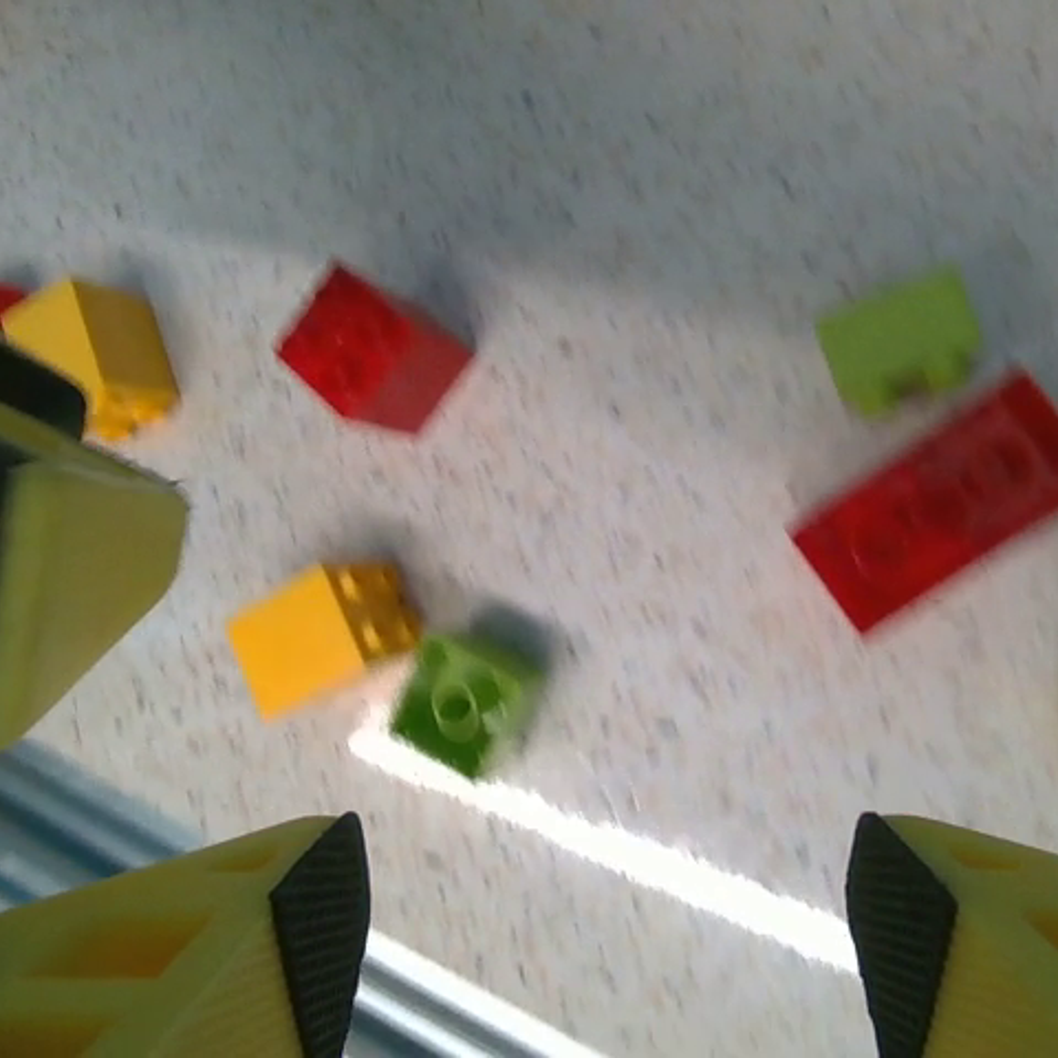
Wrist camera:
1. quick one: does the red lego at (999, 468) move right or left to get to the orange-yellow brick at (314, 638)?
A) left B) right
A
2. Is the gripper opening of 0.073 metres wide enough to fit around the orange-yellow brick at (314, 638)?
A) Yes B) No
A
